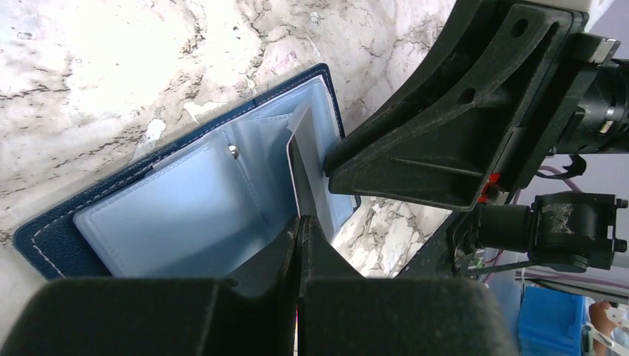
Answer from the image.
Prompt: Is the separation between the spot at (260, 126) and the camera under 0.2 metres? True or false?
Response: true

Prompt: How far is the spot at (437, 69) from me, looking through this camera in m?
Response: 0.173 metres

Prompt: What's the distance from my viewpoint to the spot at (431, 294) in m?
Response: 0.032 metres

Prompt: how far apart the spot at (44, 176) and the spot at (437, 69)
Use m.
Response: 0.179 metres

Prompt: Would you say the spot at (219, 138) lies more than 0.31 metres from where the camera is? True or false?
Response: false

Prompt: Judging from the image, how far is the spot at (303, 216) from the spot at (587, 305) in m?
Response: 0.918 metres

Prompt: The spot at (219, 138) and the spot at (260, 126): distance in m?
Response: 0.025 metres

